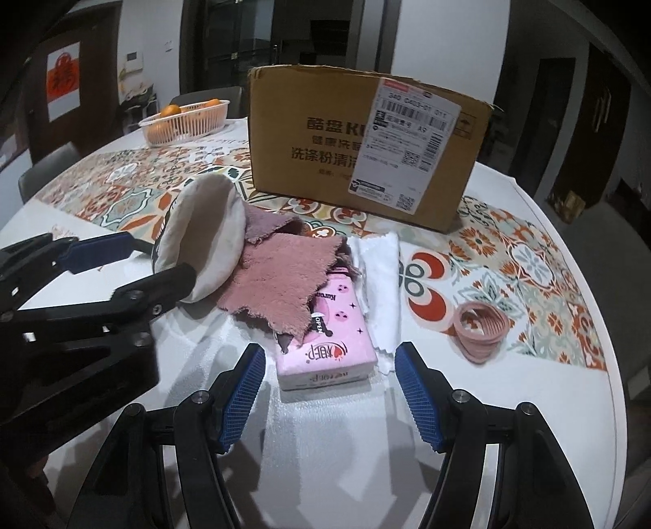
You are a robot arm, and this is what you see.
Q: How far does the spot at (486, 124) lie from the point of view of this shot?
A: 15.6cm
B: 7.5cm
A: A
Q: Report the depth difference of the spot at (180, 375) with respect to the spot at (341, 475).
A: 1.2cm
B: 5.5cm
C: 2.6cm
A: C
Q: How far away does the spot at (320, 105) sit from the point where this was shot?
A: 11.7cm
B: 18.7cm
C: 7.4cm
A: B
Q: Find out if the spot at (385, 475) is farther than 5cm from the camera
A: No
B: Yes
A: B
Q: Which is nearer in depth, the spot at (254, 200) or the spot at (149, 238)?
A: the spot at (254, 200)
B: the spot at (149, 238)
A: B
